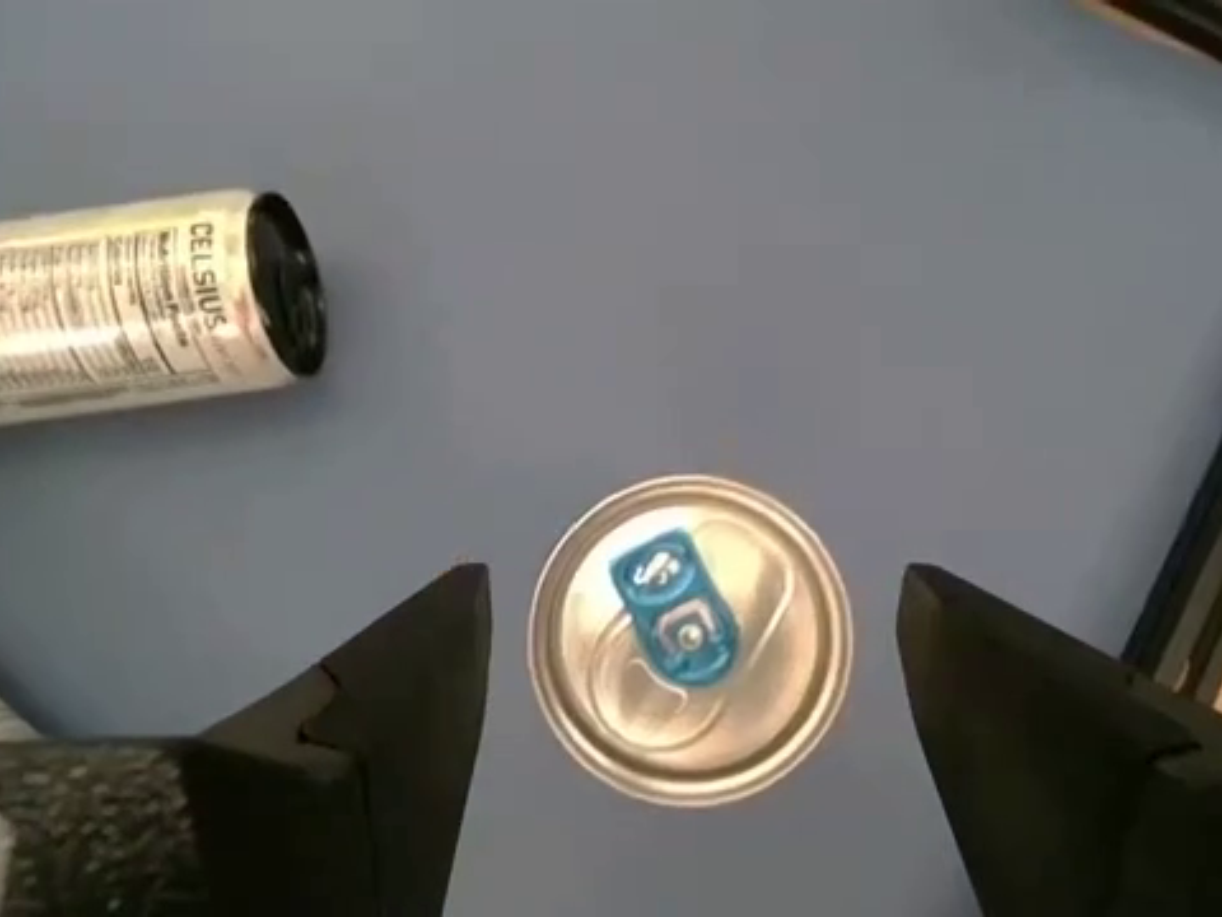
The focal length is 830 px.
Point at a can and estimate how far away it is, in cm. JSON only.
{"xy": [138, 304], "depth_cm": 21.6}
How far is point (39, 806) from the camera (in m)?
0.035
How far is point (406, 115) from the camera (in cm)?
27.7
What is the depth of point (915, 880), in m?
0.257
